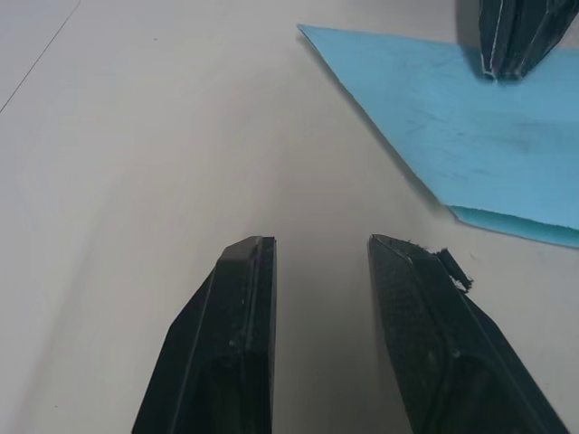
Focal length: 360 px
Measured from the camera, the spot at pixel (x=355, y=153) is 12.1 centimetres away.
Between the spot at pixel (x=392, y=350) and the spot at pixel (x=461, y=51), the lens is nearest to the spot at pixel (x=392, y=350).
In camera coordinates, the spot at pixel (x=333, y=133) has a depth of 12.6 centimetres.
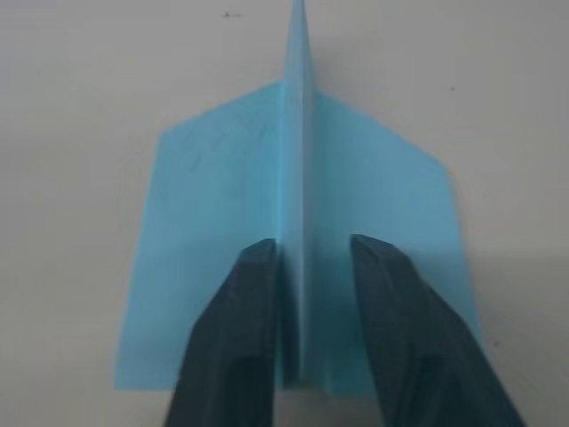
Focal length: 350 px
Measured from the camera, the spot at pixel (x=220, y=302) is 6.8 centimetres away.
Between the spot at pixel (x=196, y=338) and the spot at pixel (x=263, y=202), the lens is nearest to the spot at pixel (x=196, y=338).
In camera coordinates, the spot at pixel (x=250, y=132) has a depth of 12.3 centimetres.
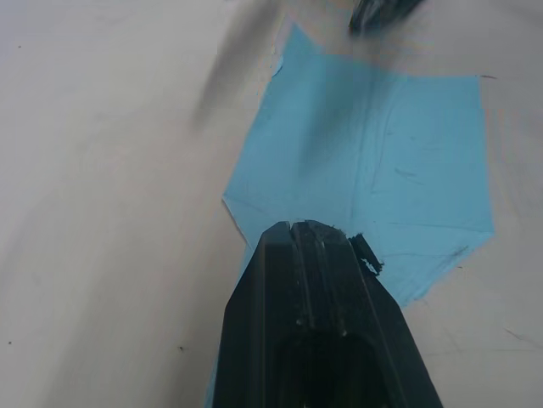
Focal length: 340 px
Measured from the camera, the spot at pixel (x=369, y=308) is 6.0 centimetres away.
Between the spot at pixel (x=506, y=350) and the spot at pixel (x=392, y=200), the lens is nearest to the spot at pixel (x=506, y=350).
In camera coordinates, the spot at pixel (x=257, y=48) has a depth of 13.8 centimetres.
